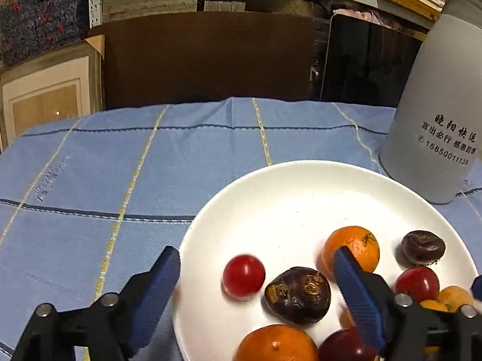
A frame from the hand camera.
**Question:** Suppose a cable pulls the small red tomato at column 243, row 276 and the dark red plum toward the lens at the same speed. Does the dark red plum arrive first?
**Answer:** yes

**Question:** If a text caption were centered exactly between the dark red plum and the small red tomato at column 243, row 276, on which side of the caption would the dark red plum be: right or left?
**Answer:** right

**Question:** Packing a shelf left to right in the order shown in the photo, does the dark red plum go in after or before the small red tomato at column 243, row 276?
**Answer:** after

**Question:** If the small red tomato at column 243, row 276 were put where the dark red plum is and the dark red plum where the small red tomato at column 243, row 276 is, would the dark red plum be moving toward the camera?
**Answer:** no

